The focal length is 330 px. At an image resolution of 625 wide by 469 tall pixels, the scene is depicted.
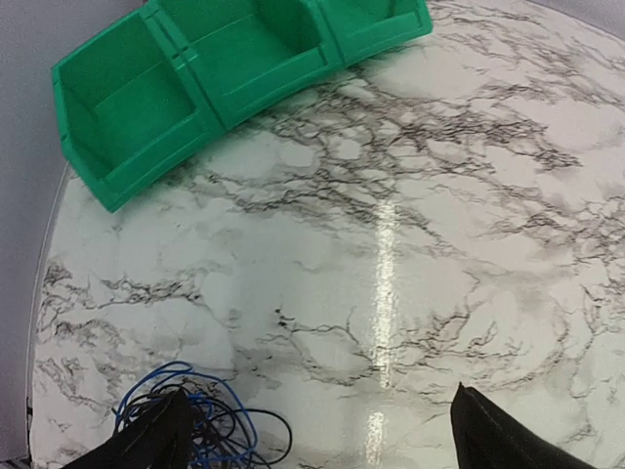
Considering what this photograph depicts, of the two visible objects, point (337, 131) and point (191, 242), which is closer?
point (191, 242)

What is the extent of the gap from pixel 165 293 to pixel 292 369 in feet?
0.39

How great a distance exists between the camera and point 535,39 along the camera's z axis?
326 millimetres

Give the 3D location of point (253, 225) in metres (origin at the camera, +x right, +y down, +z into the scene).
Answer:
(-0.052, -0.013, 0.259)

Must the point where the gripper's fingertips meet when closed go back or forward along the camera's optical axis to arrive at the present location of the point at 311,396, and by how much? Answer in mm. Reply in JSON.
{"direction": "forward", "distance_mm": 128}

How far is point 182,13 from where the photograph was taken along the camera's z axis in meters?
0.28

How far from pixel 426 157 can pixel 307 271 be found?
14.2cm

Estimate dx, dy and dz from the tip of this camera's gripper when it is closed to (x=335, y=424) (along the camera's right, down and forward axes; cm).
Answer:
(1.1, 8.0, 12.1)

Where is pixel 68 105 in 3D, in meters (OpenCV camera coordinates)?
(-0.231, -0.126, 0.227)

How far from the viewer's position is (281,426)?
214 mm

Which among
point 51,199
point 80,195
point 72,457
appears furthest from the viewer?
point 51,199

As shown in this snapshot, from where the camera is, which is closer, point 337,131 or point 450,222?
point 450,222

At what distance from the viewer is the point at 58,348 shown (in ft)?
0.76

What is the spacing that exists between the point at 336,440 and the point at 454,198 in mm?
213

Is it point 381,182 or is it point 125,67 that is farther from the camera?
point 125,67

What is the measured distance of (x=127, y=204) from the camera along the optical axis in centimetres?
26.9

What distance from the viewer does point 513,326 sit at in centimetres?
22.8

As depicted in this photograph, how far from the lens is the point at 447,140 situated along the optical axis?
0.28 metres

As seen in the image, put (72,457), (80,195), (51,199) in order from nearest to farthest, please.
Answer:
(72,457), (80,195), (51,199)

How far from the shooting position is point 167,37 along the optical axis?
226 millimetres

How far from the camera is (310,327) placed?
235 mm

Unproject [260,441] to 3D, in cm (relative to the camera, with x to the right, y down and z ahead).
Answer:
(-4.3, 14.8, 21.1)

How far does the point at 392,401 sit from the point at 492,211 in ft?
0.58

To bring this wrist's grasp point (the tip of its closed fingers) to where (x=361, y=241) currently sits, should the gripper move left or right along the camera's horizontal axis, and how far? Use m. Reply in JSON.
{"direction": "right", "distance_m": 0.032}

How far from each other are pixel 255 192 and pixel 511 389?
10.39 inches

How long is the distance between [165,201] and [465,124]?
0.940 feet

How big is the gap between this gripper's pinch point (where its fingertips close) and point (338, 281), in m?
0.15
